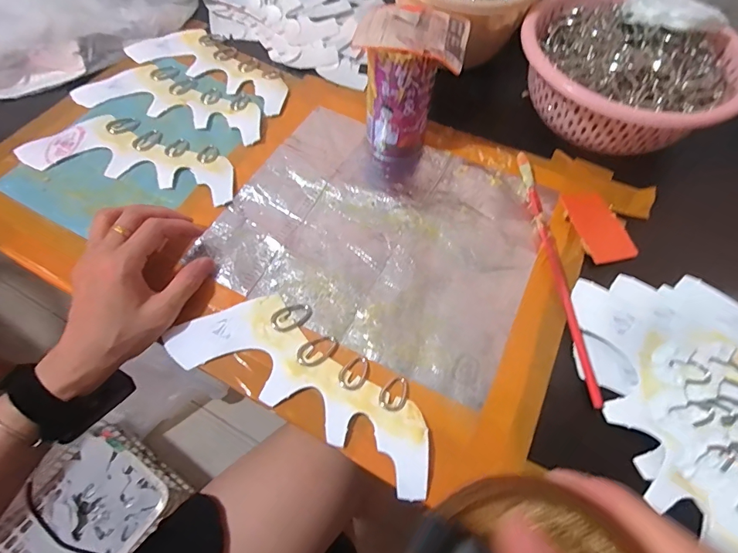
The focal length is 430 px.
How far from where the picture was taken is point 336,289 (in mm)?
377

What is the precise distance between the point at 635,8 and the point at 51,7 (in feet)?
2.142

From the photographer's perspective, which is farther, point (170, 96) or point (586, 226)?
point (170, 96)

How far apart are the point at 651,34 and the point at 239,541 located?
2.065ft

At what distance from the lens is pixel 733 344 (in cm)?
34.2

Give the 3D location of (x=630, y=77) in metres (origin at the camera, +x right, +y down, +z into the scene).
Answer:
(0.253, -0.192, 0.418)

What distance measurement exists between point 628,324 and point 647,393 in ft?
0.179

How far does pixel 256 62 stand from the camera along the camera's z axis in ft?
1.754

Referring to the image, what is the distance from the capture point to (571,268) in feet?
1.312

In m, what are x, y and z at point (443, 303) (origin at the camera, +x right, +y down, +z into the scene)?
(0.066, 0.023, 0.378)

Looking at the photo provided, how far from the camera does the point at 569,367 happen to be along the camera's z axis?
0.355m

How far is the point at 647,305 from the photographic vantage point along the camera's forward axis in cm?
36.4

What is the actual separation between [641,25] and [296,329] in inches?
17.93

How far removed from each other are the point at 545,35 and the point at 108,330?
0.529 m

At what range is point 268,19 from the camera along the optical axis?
0.552 m

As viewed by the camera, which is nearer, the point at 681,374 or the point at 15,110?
the point at 681,374

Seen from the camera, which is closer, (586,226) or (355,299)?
(355,299)

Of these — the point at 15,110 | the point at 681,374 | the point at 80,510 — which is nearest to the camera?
the point at 681,374

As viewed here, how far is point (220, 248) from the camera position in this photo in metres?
0.398

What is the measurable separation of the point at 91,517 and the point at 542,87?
1.067m

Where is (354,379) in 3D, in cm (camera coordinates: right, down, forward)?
(-1.2, 8.1, 33.9)

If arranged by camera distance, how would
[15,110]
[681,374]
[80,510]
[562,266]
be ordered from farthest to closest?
[80,510] → [15,110] → [562,266] → [681,374]

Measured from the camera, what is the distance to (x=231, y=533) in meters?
0.403
